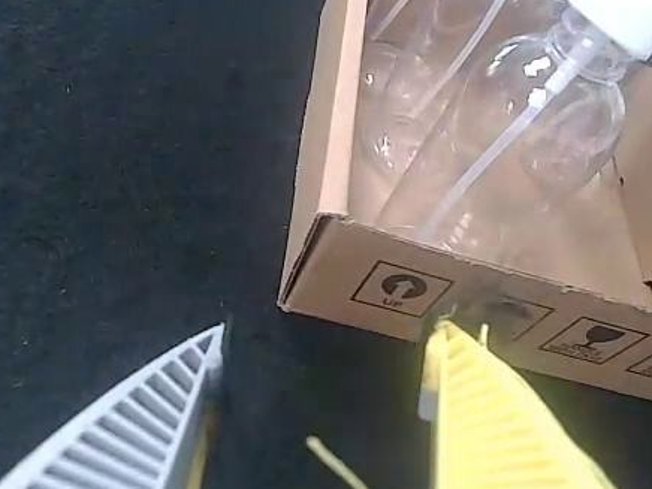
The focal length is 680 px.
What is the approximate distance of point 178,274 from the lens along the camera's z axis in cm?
20.6

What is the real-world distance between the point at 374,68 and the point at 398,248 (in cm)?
12.6

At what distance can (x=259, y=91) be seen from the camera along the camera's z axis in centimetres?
25.7

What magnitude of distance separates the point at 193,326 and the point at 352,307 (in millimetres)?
48

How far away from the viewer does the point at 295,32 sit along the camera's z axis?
28.2 cm

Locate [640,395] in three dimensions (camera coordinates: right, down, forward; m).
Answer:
(0.106, 0.051, 0.236)

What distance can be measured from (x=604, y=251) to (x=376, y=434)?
129mm

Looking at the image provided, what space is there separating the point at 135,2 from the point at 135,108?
0.055m

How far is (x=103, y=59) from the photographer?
0.241m

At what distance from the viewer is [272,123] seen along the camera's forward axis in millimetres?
250

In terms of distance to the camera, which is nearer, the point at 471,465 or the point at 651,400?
the point at 471,465

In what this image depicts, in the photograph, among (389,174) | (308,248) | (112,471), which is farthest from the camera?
(389,174)

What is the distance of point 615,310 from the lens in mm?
197

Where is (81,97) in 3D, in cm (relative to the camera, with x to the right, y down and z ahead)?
(-8.4, -5.0, 22.9)

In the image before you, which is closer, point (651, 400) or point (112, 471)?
point (112, 471)

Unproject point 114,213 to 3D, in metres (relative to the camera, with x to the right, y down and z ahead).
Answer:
(-0.066, -0.010, 0.210)

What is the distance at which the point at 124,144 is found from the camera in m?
0.225

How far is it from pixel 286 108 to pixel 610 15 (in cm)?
13.3

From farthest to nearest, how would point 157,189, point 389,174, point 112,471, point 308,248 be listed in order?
point 389,174 > point 157,189 > point 308,248 > point 112,471

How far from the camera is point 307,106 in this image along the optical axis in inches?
10.24

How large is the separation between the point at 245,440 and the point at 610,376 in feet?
0.400

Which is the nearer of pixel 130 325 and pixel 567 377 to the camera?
pixel 130 325

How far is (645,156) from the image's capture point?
0.289 meters
